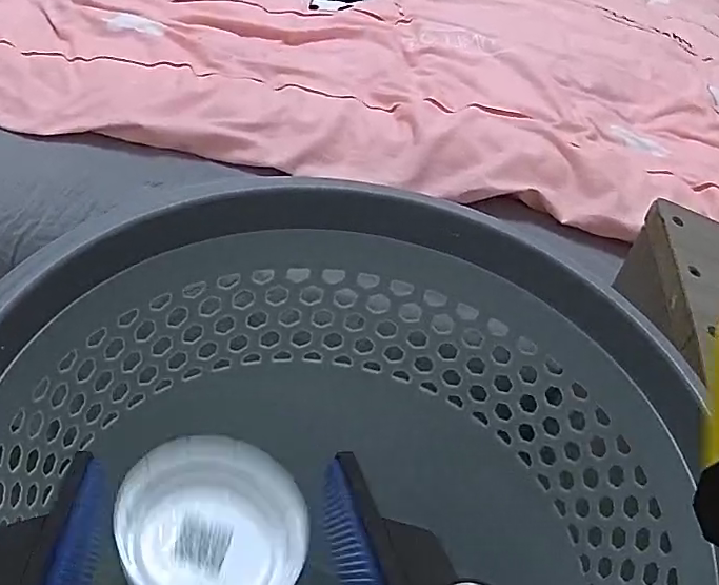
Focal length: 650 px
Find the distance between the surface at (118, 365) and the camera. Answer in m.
about 0.228 metres

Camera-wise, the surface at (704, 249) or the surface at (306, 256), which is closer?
the surface at (306, 256)

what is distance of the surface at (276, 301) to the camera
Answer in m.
about 0.263 metres

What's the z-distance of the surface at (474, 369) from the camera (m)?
about 0.279 metres

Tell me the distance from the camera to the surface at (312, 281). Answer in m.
about 0.263 metres

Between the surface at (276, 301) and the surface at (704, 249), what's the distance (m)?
about 0.238 metres

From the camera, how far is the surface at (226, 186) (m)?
about 0.227 metres

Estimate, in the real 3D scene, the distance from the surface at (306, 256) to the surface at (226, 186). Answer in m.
about 0.045 metres

